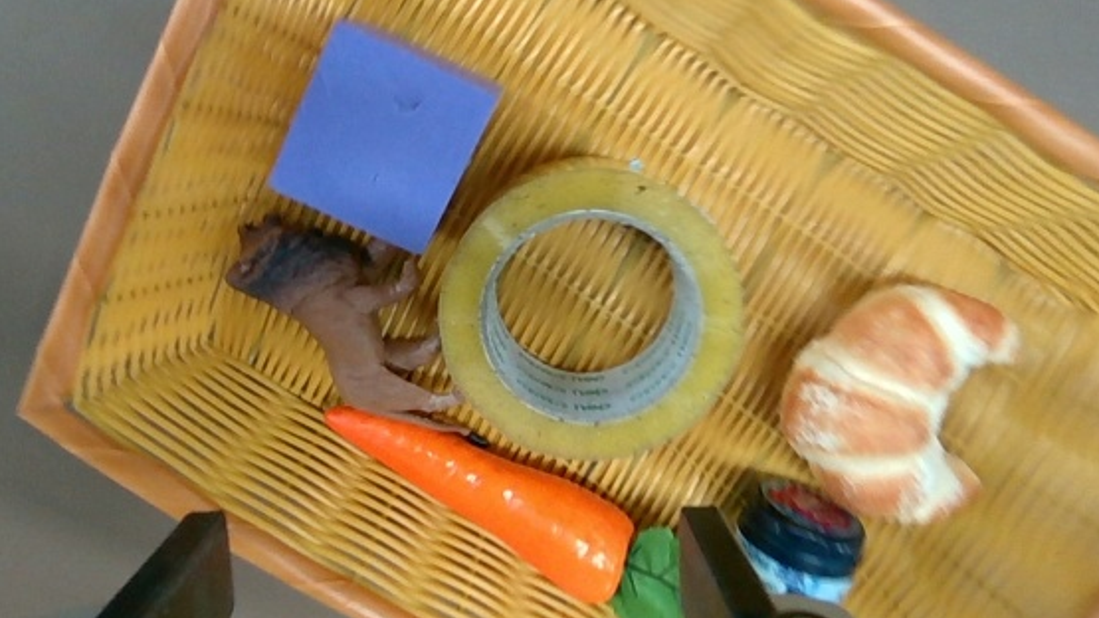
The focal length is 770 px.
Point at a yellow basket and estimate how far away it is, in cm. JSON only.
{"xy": [129, 187], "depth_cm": 26.3}
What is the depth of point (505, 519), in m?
0.32
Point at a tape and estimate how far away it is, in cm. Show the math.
Position in the image: (593, 183)
Edges: (471, 225), (712, 405)
Span in pixels = √((712 - 471)² + (405 - 225)²) = 301 px
True span ≈ 11.0 cm
Distance = focal length × true span / span in pixels = 770 × 11.0 / 301 = 28.1 cm
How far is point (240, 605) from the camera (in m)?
0.37
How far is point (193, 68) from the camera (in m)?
0.25
